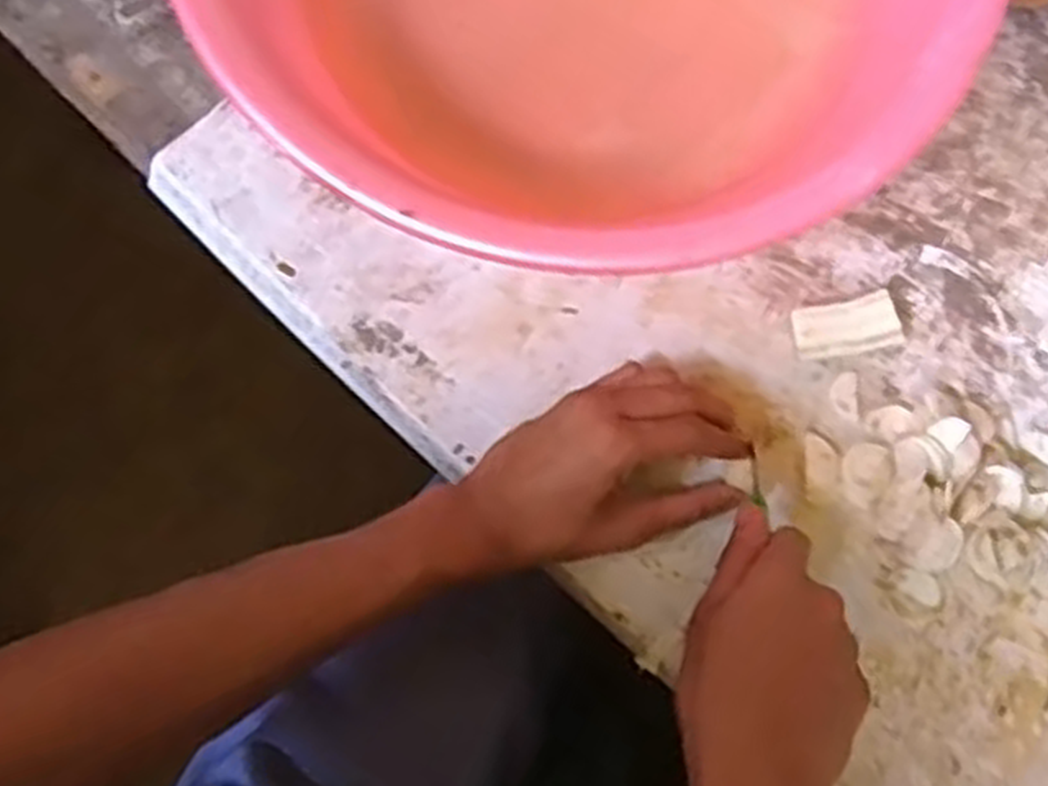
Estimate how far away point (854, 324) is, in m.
0.563
